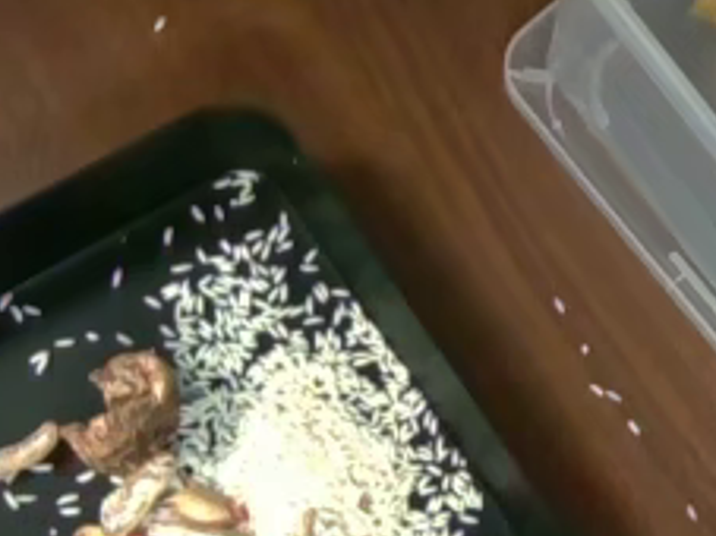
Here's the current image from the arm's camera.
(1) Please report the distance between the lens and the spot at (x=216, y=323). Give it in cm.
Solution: It's about 38.8cm away.
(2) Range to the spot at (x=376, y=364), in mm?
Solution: Maybe 383mm.
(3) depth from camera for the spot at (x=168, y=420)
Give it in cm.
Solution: The camera is 37.0cm from the spot at (x=168, y=420).
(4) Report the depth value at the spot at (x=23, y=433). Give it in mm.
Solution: 380mm from the camera.
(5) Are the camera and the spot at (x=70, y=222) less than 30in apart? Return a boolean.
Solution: True
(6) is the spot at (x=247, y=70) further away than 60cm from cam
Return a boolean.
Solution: False
